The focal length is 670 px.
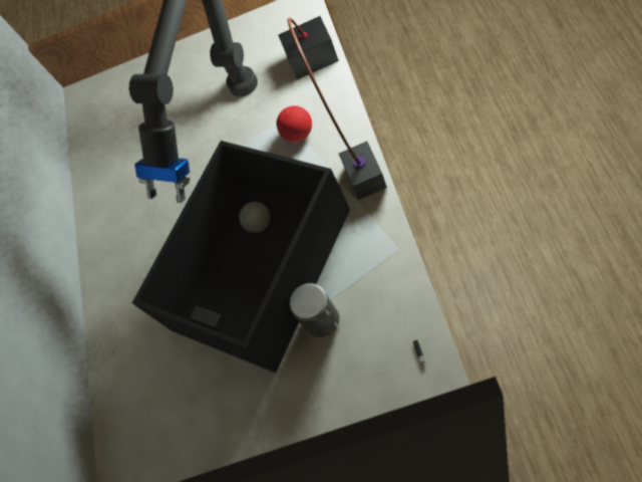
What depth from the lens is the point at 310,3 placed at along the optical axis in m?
1.734

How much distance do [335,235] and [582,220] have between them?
1162 millimetres

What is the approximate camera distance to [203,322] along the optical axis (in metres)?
1.380

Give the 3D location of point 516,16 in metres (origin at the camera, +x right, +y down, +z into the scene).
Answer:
(0.770, -0.885, 2.639)

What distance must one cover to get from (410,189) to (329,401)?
1294mm

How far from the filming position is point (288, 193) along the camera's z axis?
147.3 centimetres

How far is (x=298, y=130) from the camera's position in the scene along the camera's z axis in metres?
1.492

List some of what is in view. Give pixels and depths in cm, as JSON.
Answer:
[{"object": "can", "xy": [314, 310], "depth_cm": 123.4}, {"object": "ball", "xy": [255, 217], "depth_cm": 141.4}]

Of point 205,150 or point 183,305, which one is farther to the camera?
point 205,150

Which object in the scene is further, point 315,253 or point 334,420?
point 315,253

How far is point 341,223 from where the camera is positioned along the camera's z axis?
4.633ft

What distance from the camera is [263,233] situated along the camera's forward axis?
146.3cm

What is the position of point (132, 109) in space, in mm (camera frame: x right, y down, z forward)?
(-487, -339, 1732)

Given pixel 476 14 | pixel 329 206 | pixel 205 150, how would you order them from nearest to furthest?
pixel 329 206
pixel 205 150
pixel 476 14

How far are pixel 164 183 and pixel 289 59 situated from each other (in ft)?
1.368

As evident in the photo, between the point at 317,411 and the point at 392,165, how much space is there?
1.391m

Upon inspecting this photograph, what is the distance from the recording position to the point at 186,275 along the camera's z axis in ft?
4.576

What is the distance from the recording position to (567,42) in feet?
8.284
